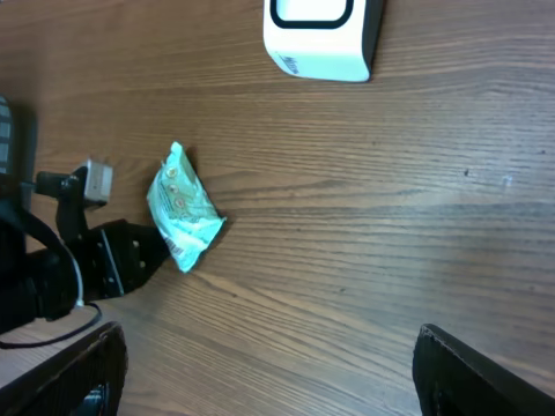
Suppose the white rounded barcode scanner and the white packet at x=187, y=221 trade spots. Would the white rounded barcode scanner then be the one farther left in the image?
yes
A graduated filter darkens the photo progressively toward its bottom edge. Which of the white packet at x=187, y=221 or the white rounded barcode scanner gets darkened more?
the white packet
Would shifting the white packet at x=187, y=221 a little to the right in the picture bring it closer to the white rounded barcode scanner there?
yes
